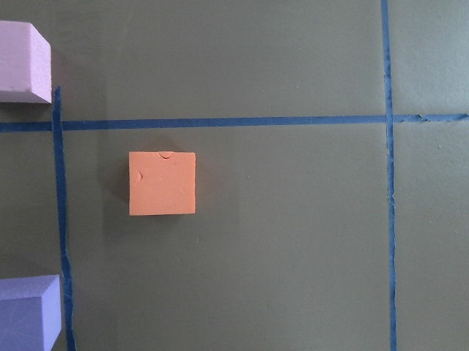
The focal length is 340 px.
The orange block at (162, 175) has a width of 2.3 in.
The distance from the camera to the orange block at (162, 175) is 12.5 in.
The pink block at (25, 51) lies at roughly 11.3 in from the camera.
